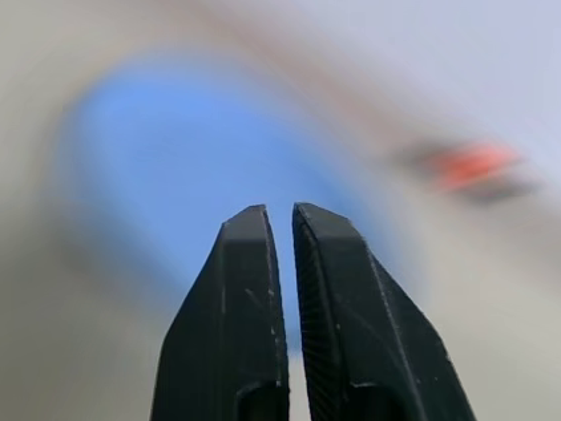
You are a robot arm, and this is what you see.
In this picture, how far from the camera is pixel x=237, y=291, in inches?
~3 in
Tell me the distance from the viewpoint to pixel x=234, y=241. I need it in inches.
~3 in
Is pixel x=331, y=316 less than 4 in away from where the picture was taken? Reply YES or NO.
YES
